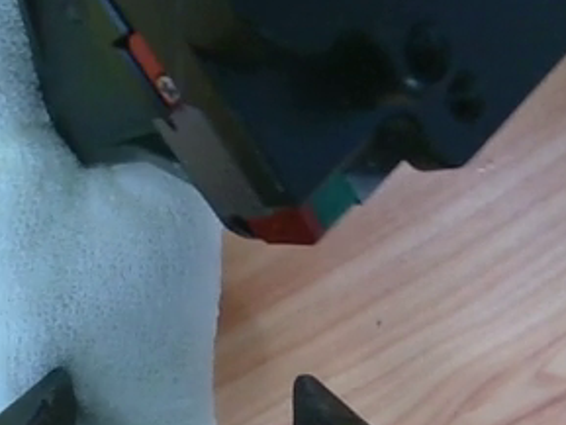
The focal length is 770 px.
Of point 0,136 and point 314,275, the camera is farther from point 314,275.
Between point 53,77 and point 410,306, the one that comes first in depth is point 53,77.
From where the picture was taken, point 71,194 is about 14 centimetres away.
